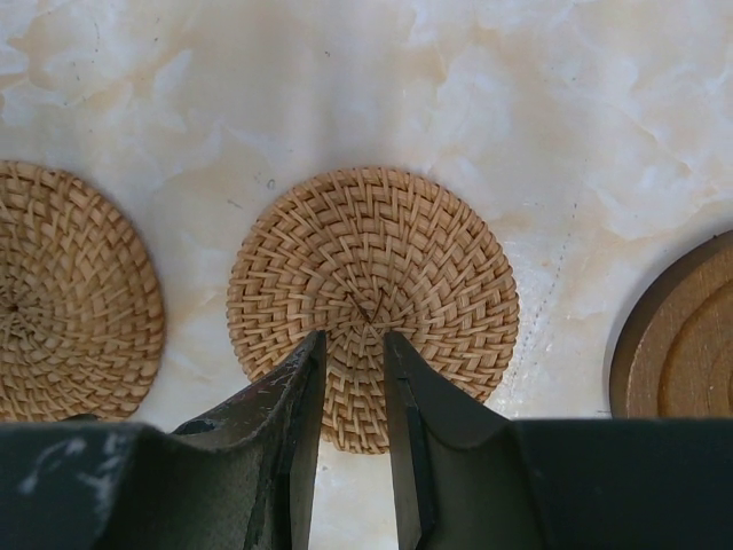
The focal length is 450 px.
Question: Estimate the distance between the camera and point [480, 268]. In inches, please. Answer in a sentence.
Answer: From the lens, point [480, 268] is about 5.8 in away.

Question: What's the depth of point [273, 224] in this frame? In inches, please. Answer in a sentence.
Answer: The picture puts point [273, 224] at a depth of 5.9 in.

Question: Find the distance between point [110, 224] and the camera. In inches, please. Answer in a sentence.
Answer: The picture puts point [110, 224] at a depth of 6.0 in.

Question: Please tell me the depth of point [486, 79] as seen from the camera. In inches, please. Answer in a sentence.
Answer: Relative to the camera, point [486, 79] sits at a depth of 5.6 in.

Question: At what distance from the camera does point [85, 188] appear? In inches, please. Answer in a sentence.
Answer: Point [85, 188] is at a depth of 5.9 in.

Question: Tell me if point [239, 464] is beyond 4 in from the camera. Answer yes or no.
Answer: no

